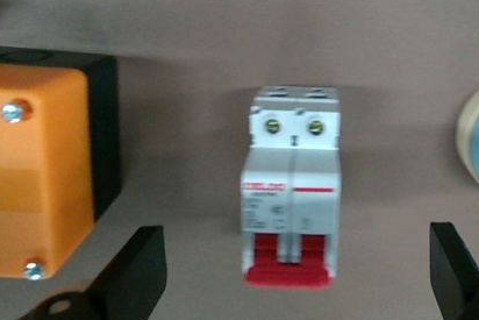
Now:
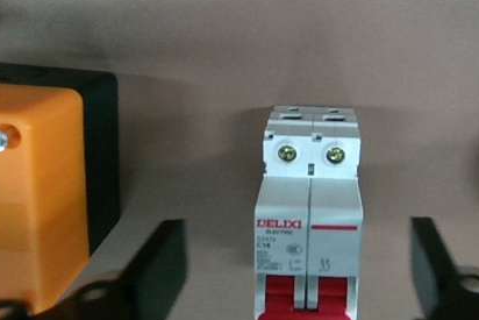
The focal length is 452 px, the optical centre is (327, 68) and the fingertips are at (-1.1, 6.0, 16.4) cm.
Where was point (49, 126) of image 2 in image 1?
[57, 102]
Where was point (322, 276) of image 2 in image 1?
[303, 234]
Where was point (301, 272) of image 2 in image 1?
[284, 231]
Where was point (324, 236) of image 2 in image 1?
[305, 198]
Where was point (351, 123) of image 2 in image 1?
[332, 100]
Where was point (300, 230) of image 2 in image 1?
[283, 192]
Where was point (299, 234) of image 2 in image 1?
[283, 196]
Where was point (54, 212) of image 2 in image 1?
[63, 179]
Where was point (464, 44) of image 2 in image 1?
[437, 28]
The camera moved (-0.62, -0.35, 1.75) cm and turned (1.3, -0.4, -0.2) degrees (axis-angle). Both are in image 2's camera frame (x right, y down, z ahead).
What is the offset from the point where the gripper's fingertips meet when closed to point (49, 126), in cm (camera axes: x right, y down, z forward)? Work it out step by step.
Same point in image 1: (57, 102)
Lens distortion: small
Without the rotation = (57, 102) rotated by (-1.3, 0.4, 0.2) degrees = (61, 111)
Disparity in y = 111 - 126 = -15 px
Pixels from centre = 111 - 68 = 43 px
Depth = (focal length × move down - pixels from centre × move ahead) / disparity = (452 × (-0.35) - 43 × 1.75) / (-15) = (-158.2 - 75.25) / (-15) = -233.45 / (-15) = 15.6 cm
Right of the camera = (x - centre x) × depth / focal length = (49 - 327) × 15.6 / 452 = -9.6 cm
Down from the camera = (y - centre y) × depth / focal length = (126 - 68) × 15.6 / 452 = 2.0 cm
From the fingertips = (right, down, depth) - fingertips = (-9.6, 2.0, 15.6) - (-1.1, 6.0, 16.4) = (-8.5, -4.0, -0.8) cm
Would the fingertips close on that exact spot? no
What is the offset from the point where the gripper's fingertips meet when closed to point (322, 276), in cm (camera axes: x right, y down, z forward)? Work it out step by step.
Same point in image 1: (303, 234)
Lens distortion: small
Without the rotation = (303, 234) rotated by (-1.3, 0.4, 0.2) degrees = (305, 246)
Disparity in y = 246 - 276 = -30 px
Pixels from centre = 246 - 68 = 178 px
Depth = (focal length × move down - pixels from centre × move ahead) / disparity = (452 × (-0.35) - 178 × 1.75) / (-30) = (-158.2 - 311.5) / (-30) = -469.7 / (-30) = 15.7 cm
Right of the camera = (x - centre x) × depth / focal length = (322 - 327) × 15.7 / 452 = -0.2 cm
Down from the camera = (y - centre y) × depth / focal length = (276 - 68) × 15.7 / 452 = 7.2 cm
From the fingertips = (right, down, depth) - fingertips = (-0.2, 7.2, 15.7) - (-1.1, 6.0, 16.4) = (0.9, 1.2, -0.7) cm
Would the fingertips close on that exact spot? maybe
